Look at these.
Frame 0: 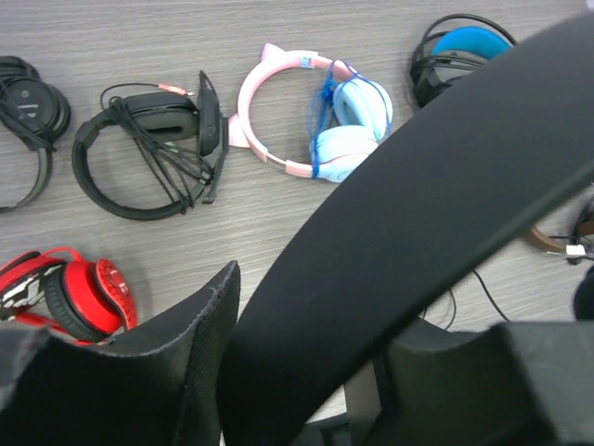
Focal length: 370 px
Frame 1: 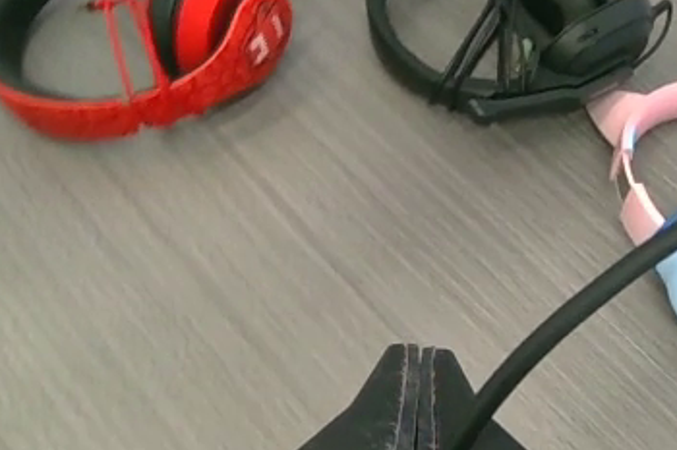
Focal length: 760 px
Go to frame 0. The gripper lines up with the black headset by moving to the left.
